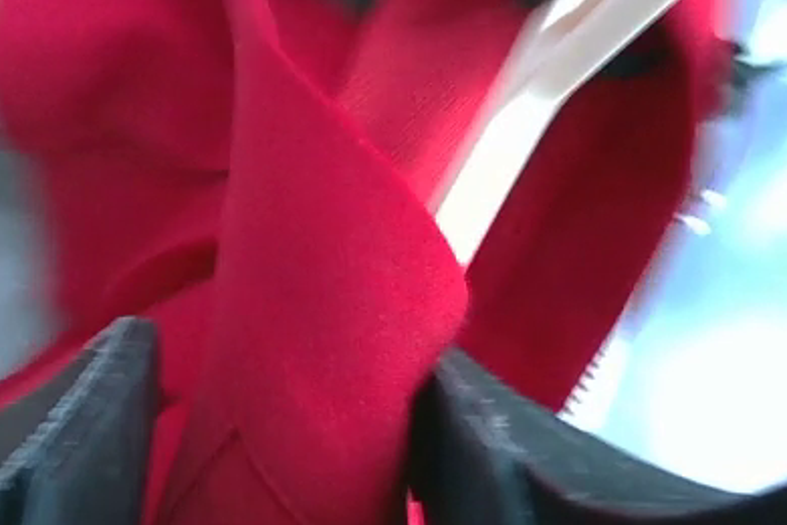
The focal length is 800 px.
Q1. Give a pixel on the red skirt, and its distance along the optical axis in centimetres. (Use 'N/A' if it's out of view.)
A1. 315,255, 11.5 cm

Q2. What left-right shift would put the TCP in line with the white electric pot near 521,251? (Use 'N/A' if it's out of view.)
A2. N/A

